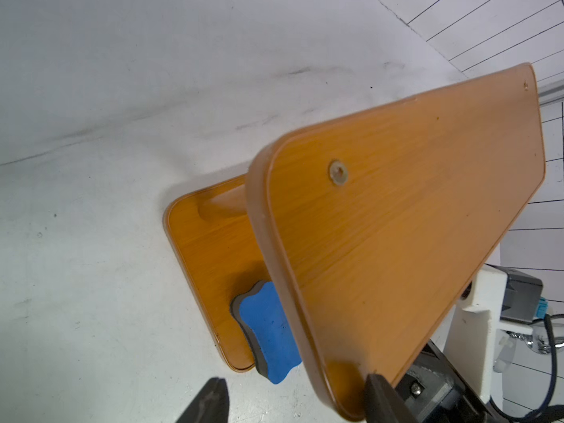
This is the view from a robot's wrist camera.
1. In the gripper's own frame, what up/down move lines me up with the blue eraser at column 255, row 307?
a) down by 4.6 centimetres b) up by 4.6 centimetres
a
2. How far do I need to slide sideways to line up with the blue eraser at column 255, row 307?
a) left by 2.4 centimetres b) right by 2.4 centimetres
a
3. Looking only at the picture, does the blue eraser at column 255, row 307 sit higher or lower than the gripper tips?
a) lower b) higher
b
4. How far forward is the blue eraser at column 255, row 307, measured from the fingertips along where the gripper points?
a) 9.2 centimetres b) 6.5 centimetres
a
